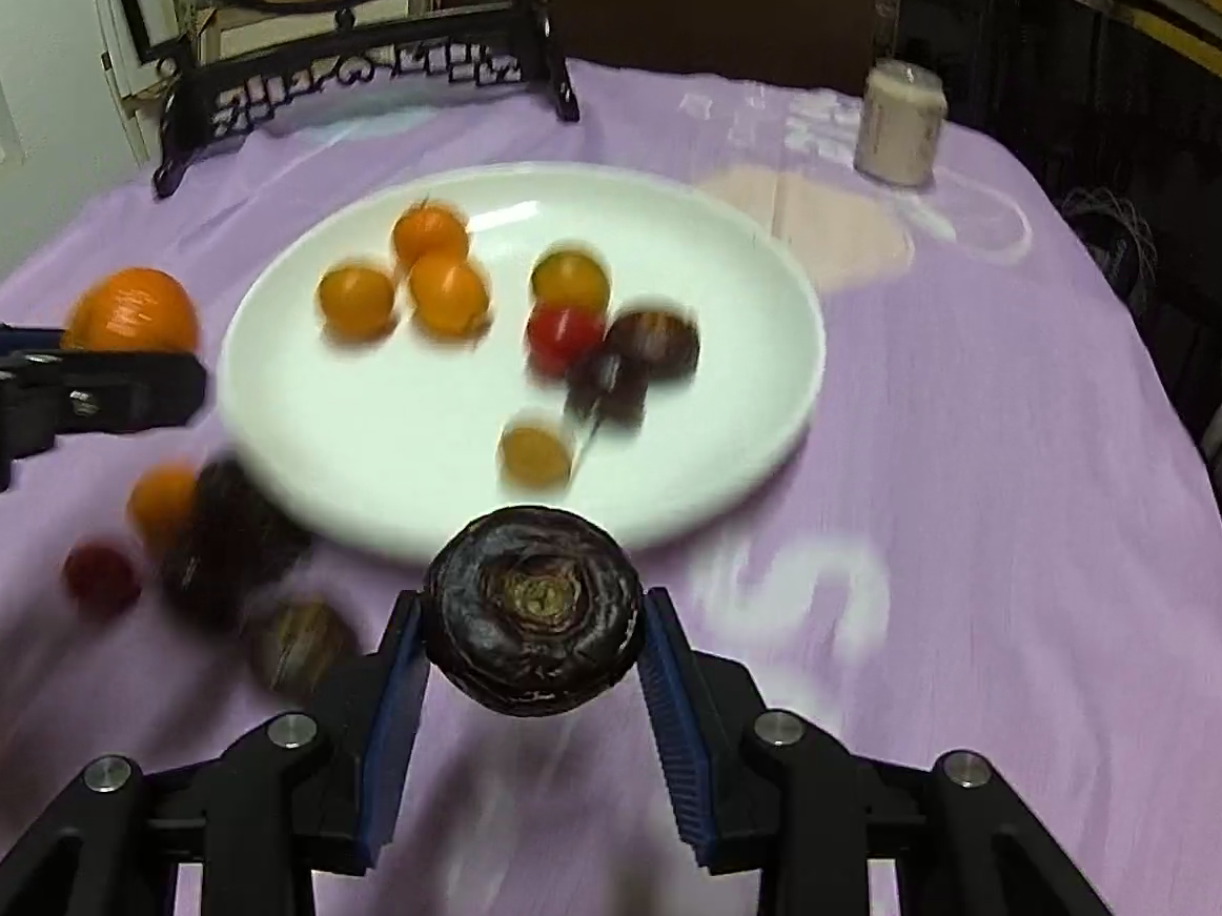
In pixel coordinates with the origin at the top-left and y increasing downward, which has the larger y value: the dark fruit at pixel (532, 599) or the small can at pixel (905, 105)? the dark fruit
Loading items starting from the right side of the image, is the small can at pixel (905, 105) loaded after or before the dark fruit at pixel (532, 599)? before
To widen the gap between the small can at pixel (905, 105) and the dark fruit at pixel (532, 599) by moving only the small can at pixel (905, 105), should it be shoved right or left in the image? right
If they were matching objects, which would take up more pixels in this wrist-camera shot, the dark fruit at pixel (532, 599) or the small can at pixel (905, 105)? the dark fruit
